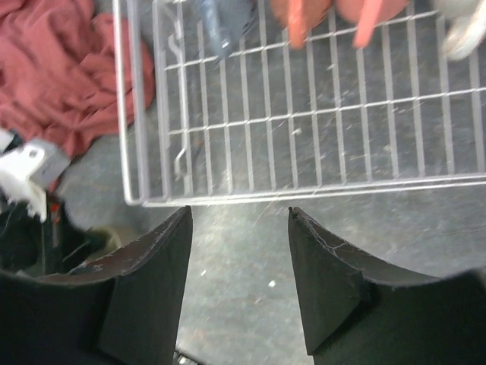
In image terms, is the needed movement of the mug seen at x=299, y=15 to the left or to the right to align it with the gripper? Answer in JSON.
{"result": "left"}
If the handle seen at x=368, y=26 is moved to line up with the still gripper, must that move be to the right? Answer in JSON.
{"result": false}
